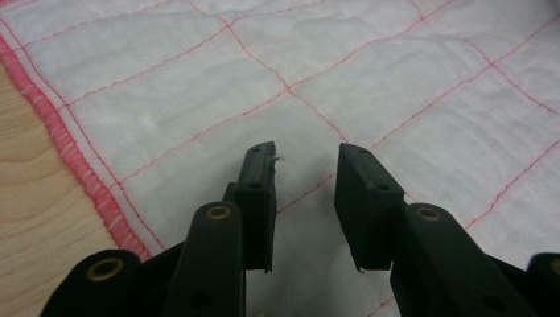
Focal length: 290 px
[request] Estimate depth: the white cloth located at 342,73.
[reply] 14.2 centimetres
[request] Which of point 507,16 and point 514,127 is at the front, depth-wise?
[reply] Point 514,127
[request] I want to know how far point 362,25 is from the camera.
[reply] 15.9 centimetres
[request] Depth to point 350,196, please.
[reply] 8.4 centimetres
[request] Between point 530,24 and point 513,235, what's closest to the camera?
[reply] Point 513,235
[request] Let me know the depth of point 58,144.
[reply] 11.5 centimetres
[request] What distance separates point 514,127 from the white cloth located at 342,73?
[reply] 8.4 centimetres
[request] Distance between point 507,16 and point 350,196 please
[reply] 17.5 centimetres
